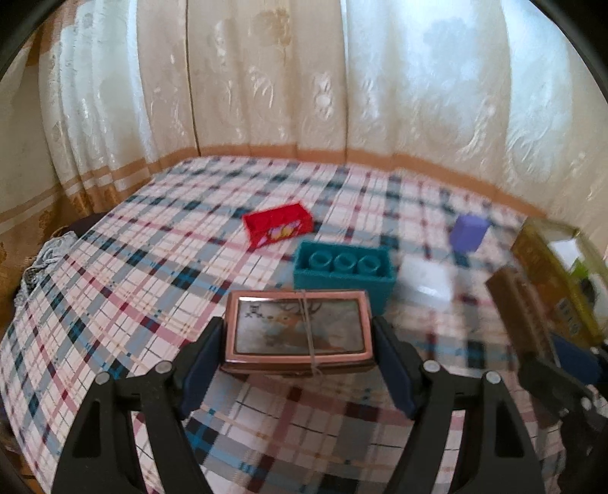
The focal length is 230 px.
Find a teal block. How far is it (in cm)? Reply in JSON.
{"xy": [344, 271], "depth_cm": 14.3}
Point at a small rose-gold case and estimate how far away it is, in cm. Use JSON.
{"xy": [298, 333], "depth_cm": 10.4}
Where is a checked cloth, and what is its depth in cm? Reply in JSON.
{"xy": [114, 289], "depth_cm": 18.0}
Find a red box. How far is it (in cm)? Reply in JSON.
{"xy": [277, 225], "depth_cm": 21.0}
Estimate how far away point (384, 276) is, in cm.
14.4
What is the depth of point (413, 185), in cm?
31.7
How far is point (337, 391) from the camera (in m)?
0.12
